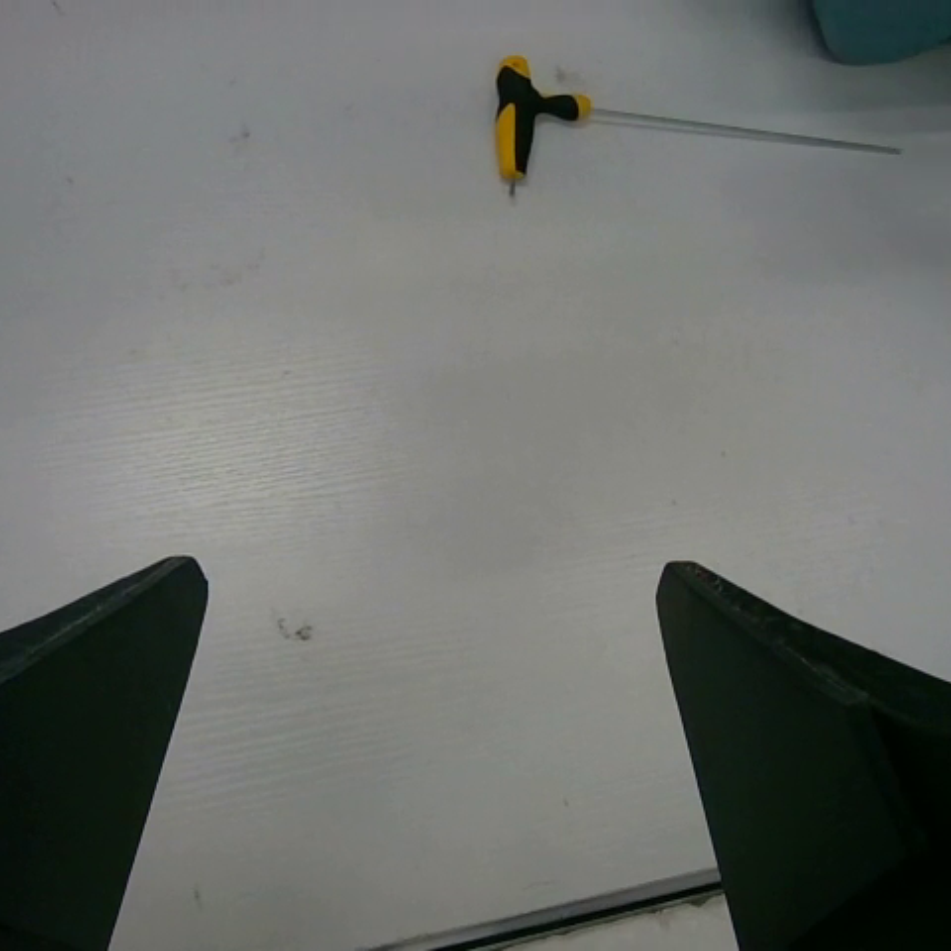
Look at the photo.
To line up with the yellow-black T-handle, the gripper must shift right.
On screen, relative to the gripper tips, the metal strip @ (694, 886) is lower.
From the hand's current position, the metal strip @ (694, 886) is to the right.
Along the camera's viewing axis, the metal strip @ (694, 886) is 0.348 meters out.
